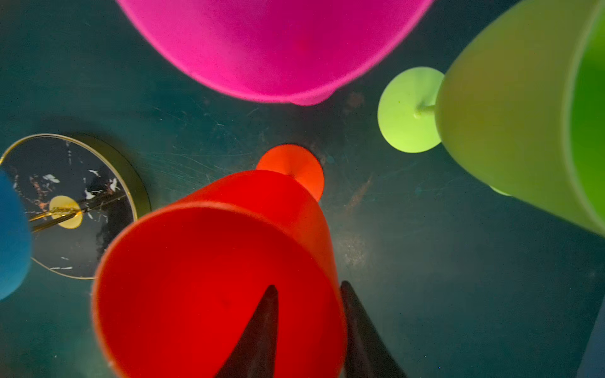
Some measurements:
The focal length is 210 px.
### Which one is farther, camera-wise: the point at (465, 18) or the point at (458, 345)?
point at (458, 345)

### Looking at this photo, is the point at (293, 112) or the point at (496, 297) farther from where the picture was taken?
point at (496, 297)

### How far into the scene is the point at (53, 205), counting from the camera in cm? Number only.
22.3

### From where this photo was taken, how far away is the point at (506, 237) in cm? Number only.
22.9

